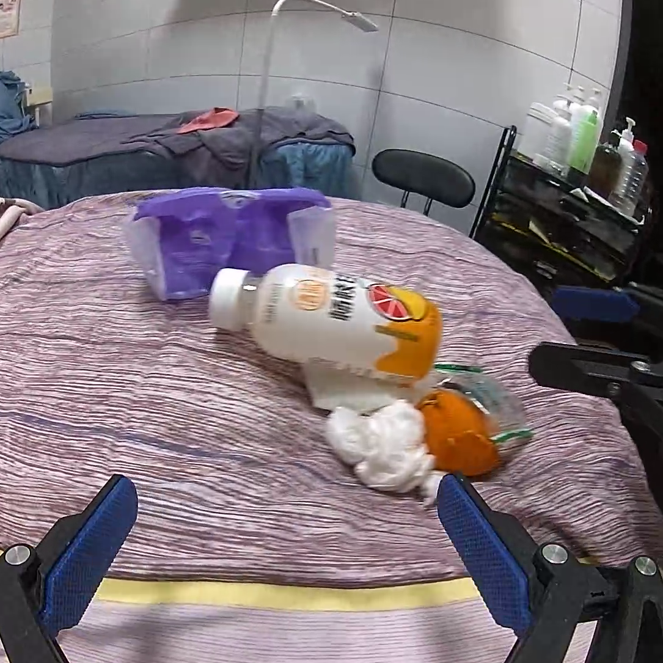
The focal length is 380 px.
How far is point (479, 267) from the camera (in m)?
0.337
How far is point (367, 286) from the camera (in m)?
0.218
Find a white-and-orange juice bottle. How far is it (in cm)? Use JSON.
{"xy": [302, 315], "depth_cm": 21.2}
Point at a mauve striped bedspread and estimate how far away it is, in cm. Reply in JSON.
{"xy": [54, 377], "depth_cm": 21.5}
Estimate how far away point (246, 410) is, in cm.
21.1
